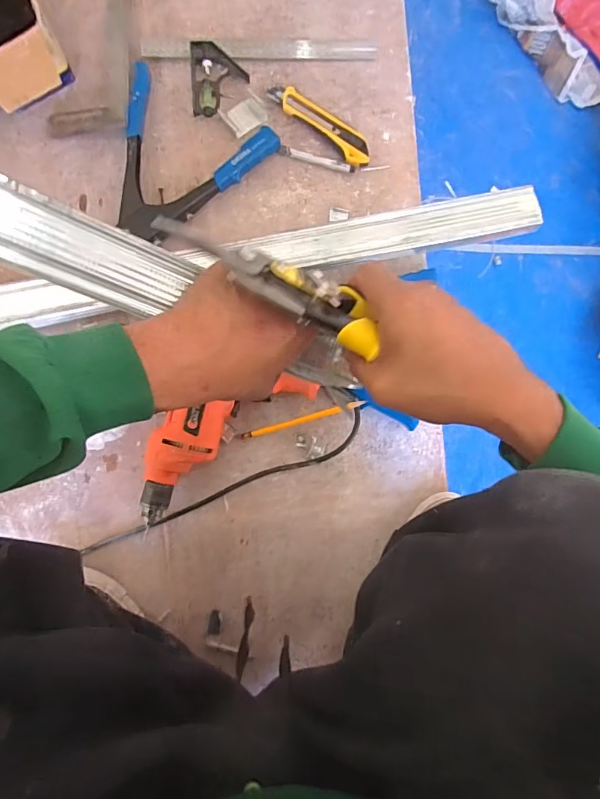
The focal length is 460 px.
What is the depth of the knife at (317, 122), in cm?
58.1
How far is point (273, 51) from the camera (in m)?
0.58
